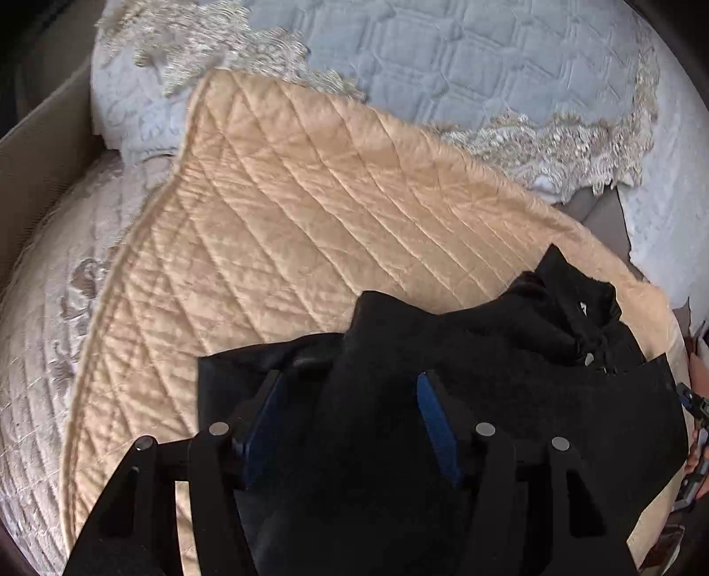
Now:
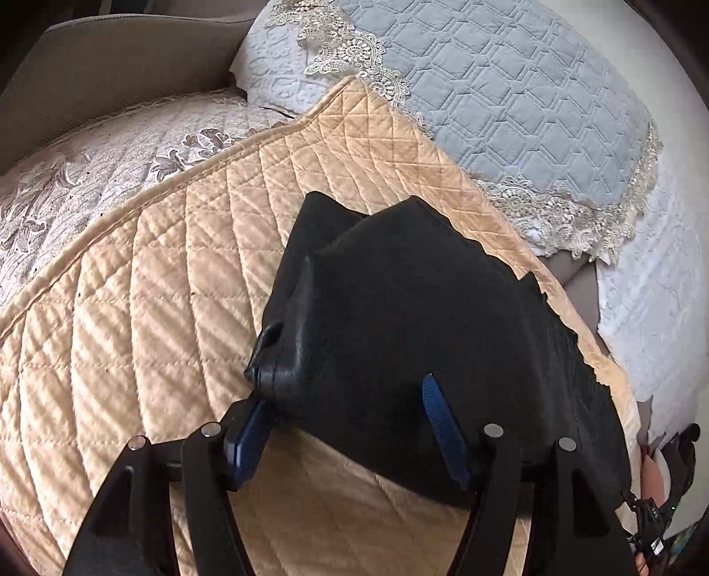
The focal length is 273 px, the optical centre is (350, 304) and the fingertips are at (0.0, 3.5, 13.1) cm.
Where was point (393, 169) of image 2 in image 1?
[325, 171]
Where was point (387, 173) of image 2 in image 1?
[318, 184]
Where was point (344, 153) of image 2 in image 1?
[247, 187]
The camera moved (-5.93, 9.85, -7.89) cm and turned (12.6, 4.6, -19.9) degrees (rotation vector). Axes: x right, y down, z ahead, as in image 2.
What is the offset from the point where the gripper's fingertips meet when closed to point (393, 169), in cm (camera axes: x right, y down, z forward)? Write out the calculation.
Same point in image 1: (325, 171)
Lens distortion: too large to triangulate
Depth: about 29.7 cm
Right of the camera: about 5.2 cm
Down from the camera: about -16.3 cm
Offset = (right, down, depth) - fingertips = (5.2, -16.3, 29.7) - (0.0, 3.5, 13.1) = (5.2, -19.8, 16.6) cm
Is that point where the fingertips would close? no
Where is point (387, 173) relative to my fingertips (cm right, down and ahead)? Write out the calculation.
Same point in image 1: (318, 184)
Lens distortion: too large to triangulate
Depth: about 29.1 cm
Right of the camera: about 4.3 cm
Down from the camera: about -15.2 cm
Offset = (right, down, depth) - fingertips = (4.3, -15.2, 29.1) - (0.0, 3.5, 13.1) = (4.3, -18.7, 16.0) cm
Is that point where the fingertips would close? no
